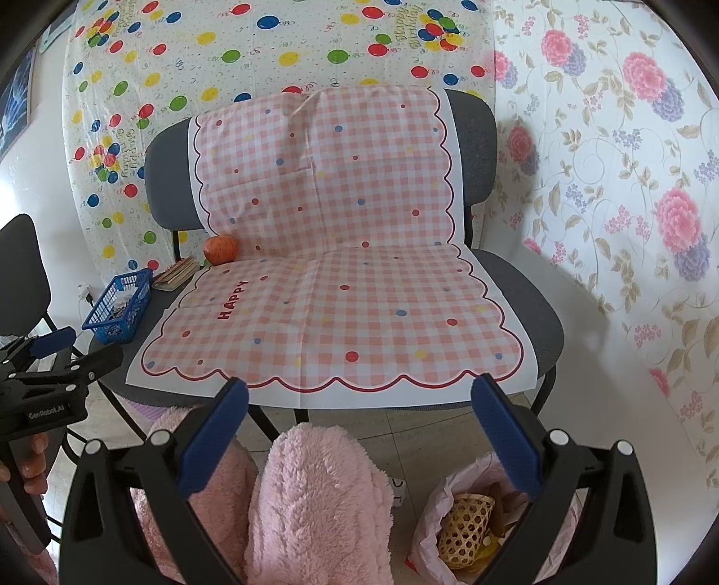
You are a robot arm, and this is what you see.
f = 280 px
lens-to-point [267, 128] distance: 45 cm
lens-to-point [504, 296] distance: 40 cm
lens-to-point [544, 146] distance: 50 cm
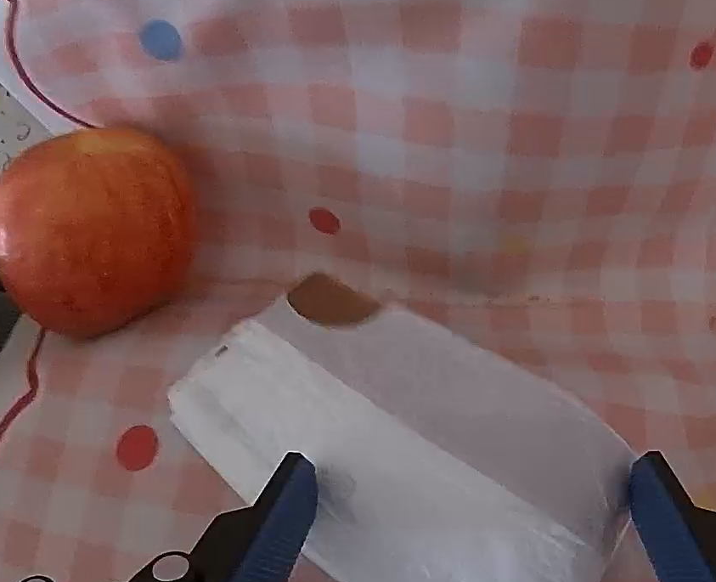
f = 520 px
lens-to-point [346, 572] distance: 11 cm
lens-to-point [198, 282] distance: 19 cm
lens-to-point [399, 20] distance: 12 cm
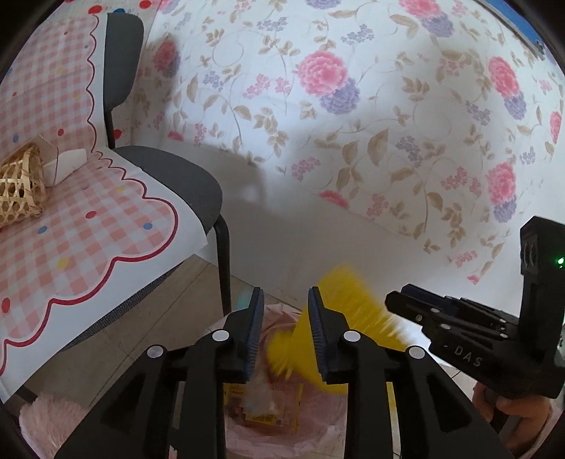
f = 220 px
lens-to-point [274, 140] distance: 47 cm
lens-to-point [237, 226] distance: 64 cm
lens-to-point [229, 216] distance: 63 cm
